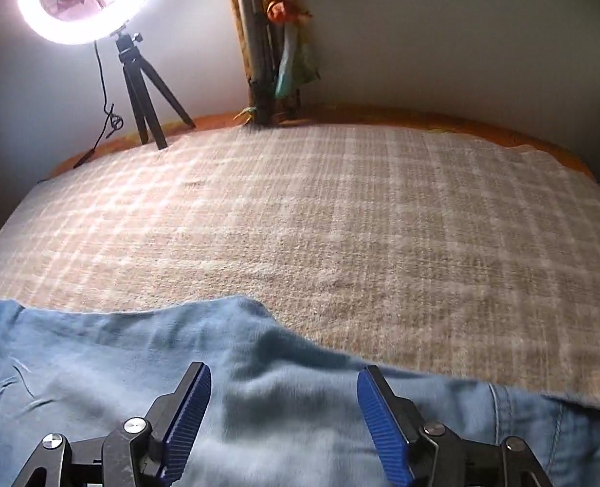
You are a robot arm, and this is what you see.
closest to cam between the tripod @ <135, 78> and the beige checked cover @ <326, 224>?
The beige checked cover is the nearer one.

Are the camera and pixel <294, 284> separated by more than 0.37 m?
no

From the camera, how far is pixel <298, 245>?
I'd say 0.251 m.

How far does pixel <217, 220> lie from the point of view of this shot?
Around 0.284 m.

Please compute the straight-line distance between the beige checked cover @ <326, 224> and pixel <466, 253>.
About 0.124 m, straight-line.

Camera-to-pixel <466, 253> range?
Maybe 0.227 m.

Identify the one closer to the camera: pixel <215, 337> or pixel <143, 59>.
Going with pixel <215, 337>.

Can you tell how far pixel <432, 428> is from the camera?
Pixel <432, 428> sits about 0.067 m away.

